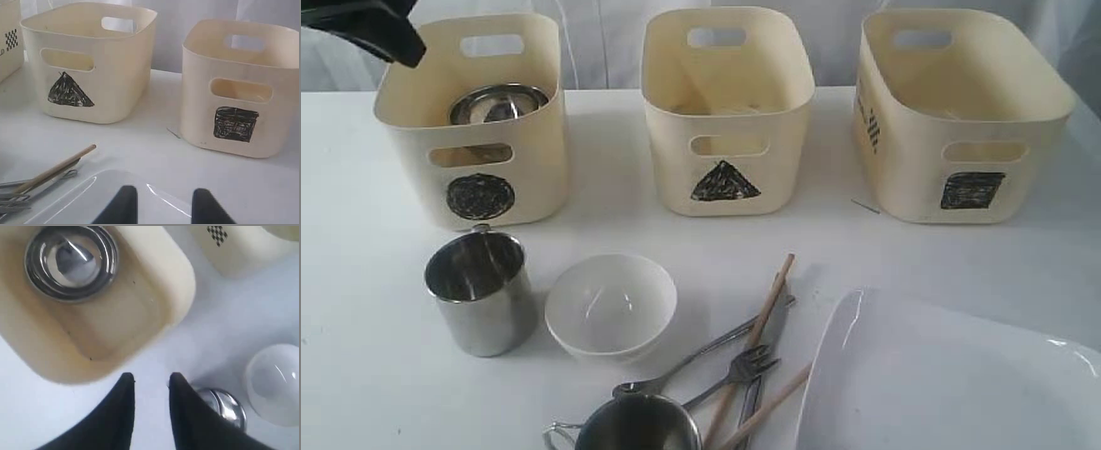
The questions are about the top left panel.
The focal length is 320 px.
Determine whether the square @ 236,124 is narrower than 4 inches.
1: No 2: Yes

2

Along the viewing direction, how far away is the square @ 236,124?
1: 16 inches 2: 8 inches 3: 11 inches 4: 5 inches

1

